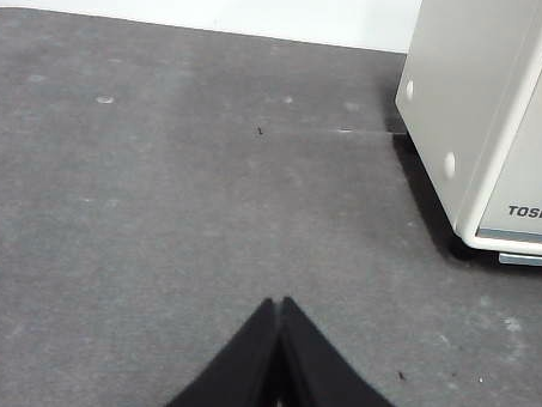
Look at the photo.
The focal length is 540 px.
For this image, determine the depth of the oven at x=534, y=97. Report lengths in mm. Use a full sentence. The estimated depth of the oven at x=534, y=97 from the camera is 272mm.
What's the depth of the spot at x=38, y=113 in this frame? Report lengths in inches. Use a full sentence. The spot at x=38, y=113 has a depth from the camera of 18.1in.
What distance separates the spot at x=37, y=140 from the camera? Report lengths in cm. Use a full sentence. Relative to the camera, the spot at x=37, y=140 sits at a depth of 42.2cm.
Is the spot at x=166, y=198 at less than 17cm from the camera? No
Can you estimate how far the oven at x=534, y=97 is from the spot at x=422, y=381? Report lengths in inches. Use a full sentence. The direct distance between the spot at x=422, y=381 and the oven at x=534, y=97 works out to 6.0in.
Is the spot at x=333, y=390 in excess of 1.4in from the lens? Yes
